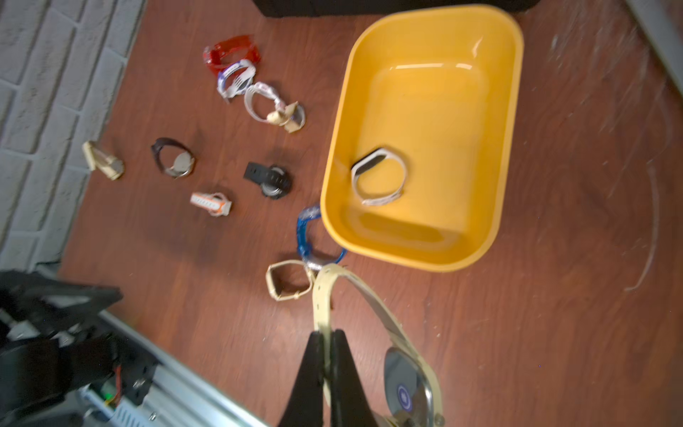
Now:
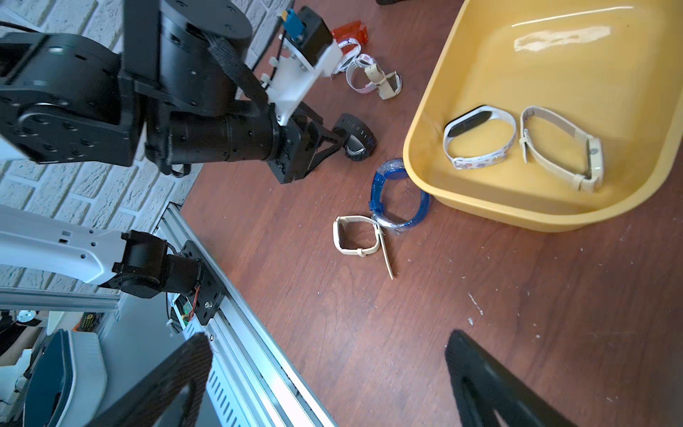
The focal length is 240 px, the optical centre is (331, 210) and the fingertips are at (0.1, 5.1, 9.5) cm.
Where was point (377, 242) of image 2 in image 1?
[310, 284]
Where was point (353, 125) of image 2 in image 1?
[266, 174]
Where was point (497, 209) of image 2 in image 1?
[398, 260]
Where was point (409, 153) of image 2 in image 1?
[326, 207]
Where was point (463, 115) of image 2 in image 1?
[364, 157]
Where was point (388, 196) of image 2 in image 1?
[312, 234]
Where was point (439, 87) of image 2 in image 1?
[343, 130]
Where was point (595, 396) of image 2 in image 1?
[473, 368]
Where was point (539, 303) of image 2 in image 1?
[436, 310]
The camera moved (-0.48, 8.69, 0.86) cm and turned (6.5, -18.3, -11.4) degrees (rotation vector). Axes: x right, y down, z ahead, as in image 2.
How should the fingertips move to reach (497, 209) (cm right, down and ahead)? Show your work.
In image 1: (398, 260)
Lens distortion: small
With the camera's turn undone = (398, 260) rotated by (-6.5, 18.3, 11.4) degrees = (479, 323)
Parallax in y = 323 − 209 = 114 px
Pixels from centre = 323 − 210 = 113 px
Depth = (focal length × move down − pixels from centre × move ahead) ÷ parallax = (240 × 8.69 − 113 × 0.86) ÷ 114 = (2085.6 − 97.18) ÷ 114 = 1988.42 ÷ 114 = 17.4 cm
Right of the camera = (x − centre x) × depth ÷ focal length = (497 − 331) × 17.4 ÷ 240 = 12.0 cm
Down from the camera = (y − centre y) × depth ÷ focal length = (209 − 210) × 17.4 ÷ 240 = -0.1 cm
From the fingertips = (right, down, depth) − fingertips = (12.0, -0.1, 17.4) − (0.1, 5.1, 9.5) = (11.9, -5.2, 7.9) cm
Would the fingertips close on that exact spot? no
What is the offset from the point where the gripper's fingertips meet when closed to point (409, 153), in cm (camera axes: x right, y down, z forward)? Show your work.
In image 1: (326, 207)
Lens distortion: small
With the camera's turn undone = (326, 207) rotated by (-6.5, 18.3, 11.4) degrees = (403, 242)
Parallax in y = 242 − 153 = 89 px
Pixels from centre = 242 − 210 = 32 px
Depth = (focal length × move down − pixels from centre × move ahead) ÷ parallax = (240 × 8.69 − 32 × 0.86) ÷ 89 = (2085.6 − 27.52) ÷ 89 = 2058.08 ÷ 89 = 23.1 cm
Right of the camera ≈ 7.5 cm
Down from the camera ≈ -5.1 cm
From the fingertips = (right, down, depth) − fingertips = (7.5, -5.1, 23.1) − (0.1, 5.1, 9.5) = (7.4, -10.2, 13.6) cm
Would the fingertips close on that exact spot? no
